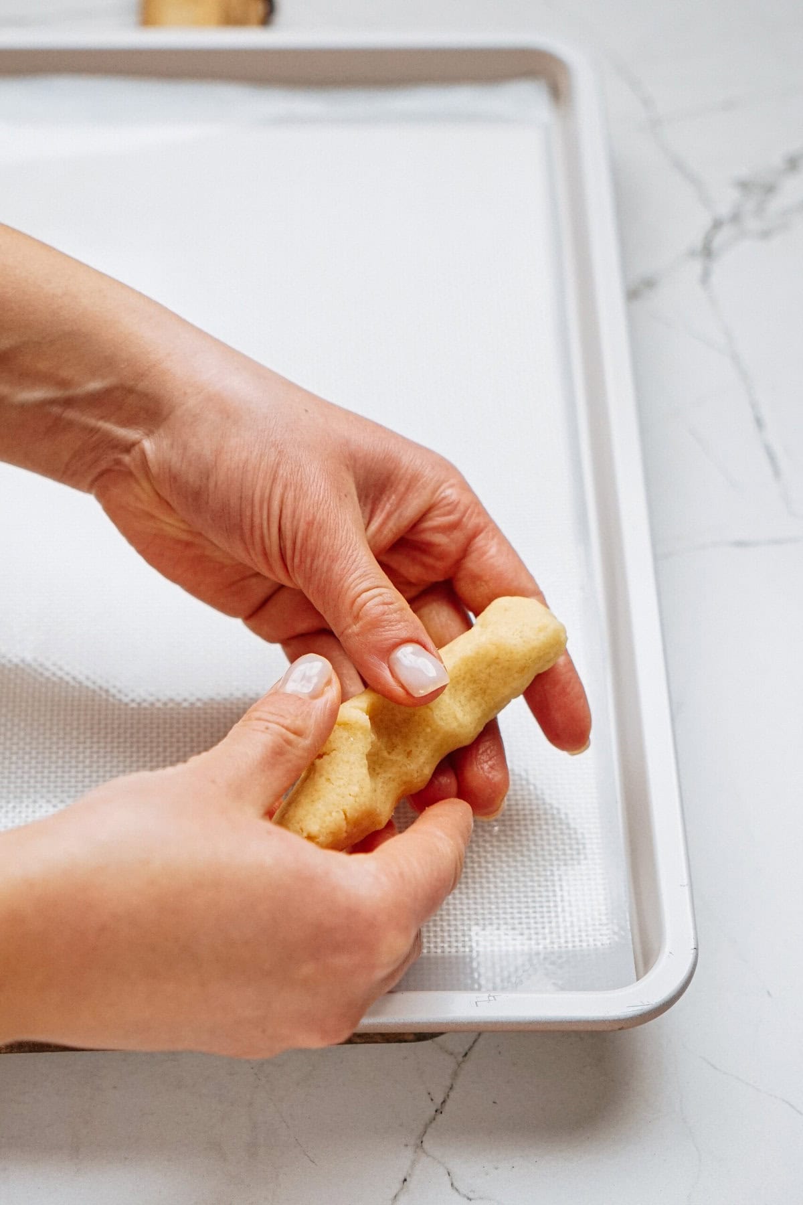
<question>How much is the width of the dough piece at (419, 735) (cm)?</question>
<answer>It measures about 2.5 cm.</answer>
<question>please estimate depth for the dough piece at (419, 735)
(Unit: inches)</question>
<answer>Close to 16.6 in.</answer>
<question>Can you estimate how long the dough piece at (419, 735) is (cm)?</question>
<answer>Around 9.0 cm long.</answer>
